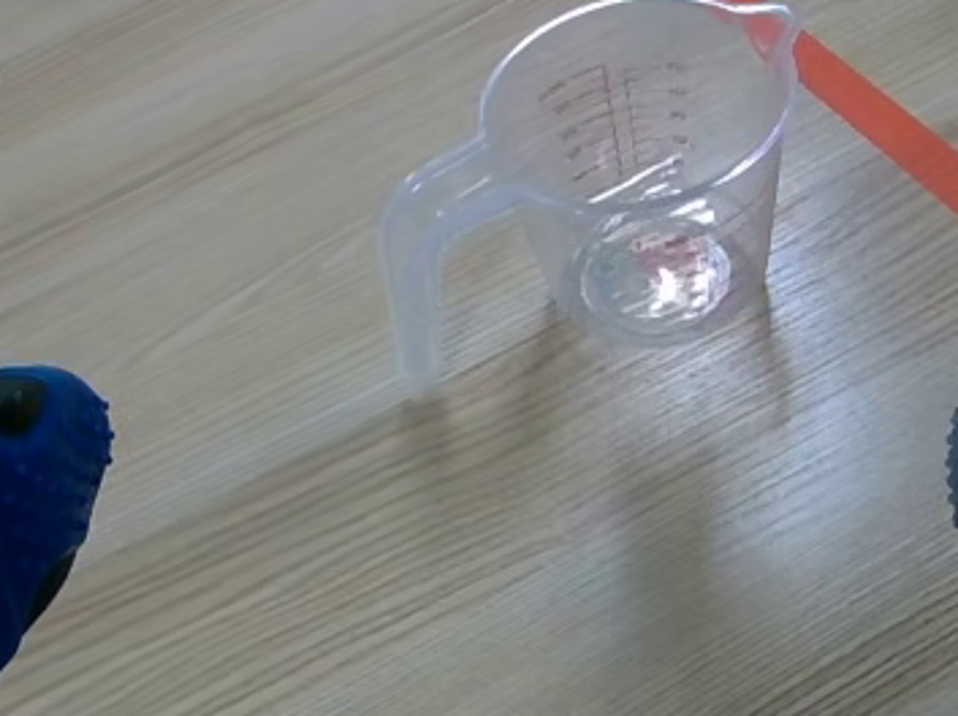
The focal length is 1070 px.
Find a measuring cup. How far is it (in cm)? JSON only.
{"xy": [633, 120], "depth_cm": 36.6}
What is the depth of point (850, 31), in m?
0.429
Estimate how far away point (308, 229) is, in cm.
43.5
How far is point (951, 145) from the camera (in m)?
0.382
